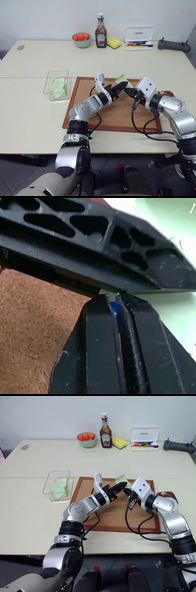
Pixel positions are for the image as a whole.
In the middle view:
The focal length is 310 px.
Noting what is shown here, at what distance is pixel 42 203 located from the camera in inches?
3.76

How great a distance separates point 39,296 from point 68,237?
0.12m

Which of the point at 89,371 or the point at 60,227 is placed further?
the point at 60,227

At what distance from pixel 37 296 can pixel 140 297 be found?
0.384 feet

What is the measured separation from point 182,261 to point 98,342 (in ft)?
0.18

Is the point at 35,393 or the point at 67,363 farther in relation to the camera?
the point at 35,393

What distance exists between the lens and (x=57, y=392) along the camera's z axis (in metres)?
0.06

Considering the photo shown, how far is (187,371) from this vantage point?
67 millimetres

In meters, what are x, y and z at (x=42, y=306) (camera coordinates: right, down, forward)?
(-0.038, 0.007, 0.208)

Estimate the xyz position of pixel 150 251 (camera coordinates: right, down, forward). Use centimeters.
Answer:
(1.8, -1.6, 10.7)

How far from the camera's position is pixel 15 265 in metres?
0.11

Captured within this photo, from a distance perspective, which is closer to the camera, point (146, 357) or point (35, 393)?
point (146, 357)

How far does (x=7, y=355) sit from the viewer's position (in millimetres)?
176

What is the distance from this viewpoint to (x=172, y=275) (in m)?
0.11

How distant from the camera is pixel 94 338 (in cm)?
7.1

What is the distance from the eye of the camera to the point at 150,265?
0.11 m
